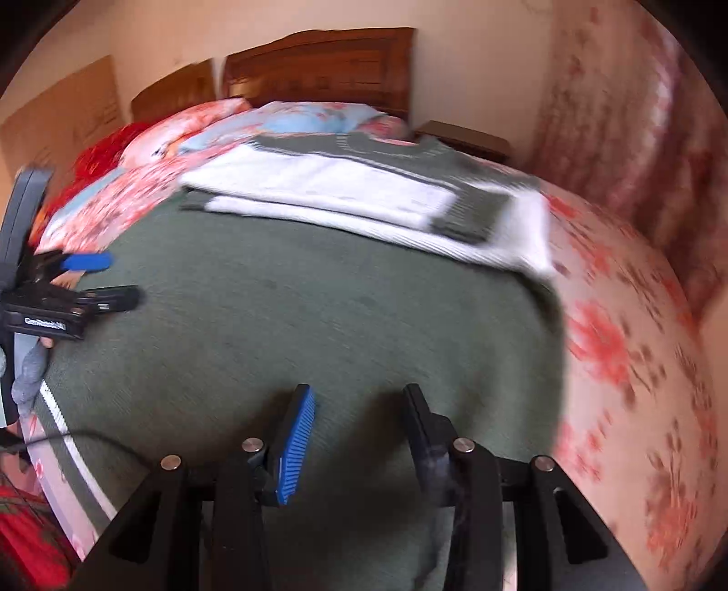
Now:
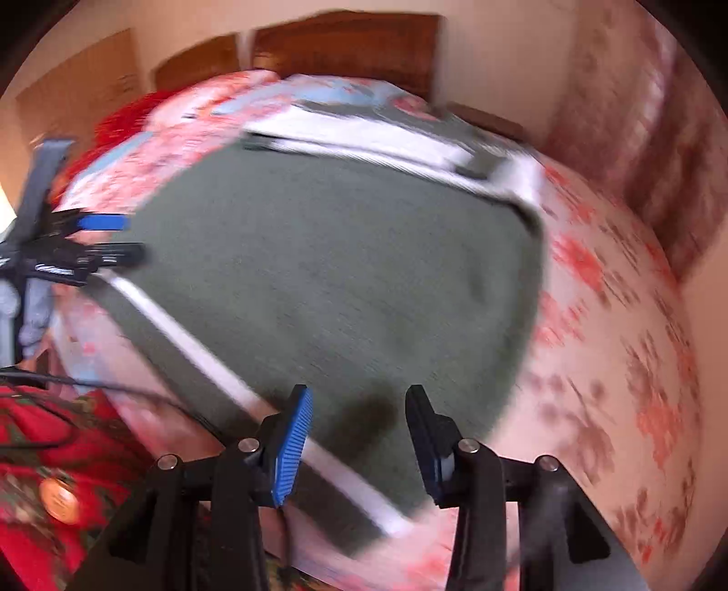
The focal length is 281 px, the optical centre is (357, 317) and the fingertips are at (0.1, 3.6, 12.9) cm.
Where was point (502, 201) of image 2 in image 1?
[503, 270]
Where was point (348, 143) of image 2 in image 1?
[295, 199]
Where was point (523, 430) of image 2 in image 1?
out of view
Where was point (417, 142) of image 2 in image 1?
[389, 191]
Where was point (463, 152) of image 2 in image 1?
[451, 199]
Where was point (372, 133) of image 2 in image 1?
[329, 180]
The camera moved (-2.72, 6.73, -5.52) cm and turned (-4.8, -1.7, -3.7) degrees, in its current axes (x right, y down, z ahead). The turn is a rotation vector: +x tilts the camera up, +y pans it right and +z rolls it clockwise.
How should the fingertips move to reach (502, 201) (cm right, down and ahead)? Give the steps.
Same point in image 1: (503, 270)
Lens distortion: too large to triangulate
Depth ~ 20.6 cm
Right of the camera ~ 12.6 cm
Down from the camera ~ -10.1 cm
Offset = (right, down, depth) - fingertips = (12.6, -10.1, 20.6) - (0.1, 3.6, 12.9) = (12.5, -13.7, 7.7) cm
Would closing now pinch that exact spot? no
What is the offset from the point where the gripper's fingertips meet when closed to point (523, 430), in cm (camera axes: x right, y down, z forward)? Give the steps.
Same point in image 1: out of view, so can't triangulate
Depth ~ 11.6 cm
Right of the camera ~ 8.5 cm
Down from the camera ~ 5.8 cm
Offset = (right, down, depth) - fingertips = (8.5, 5.8, 11.6) - (0.1, 3.6, 12.9) = (8.4, 2.2, -1.3) cm
Would closing now pinch that exact spot? no
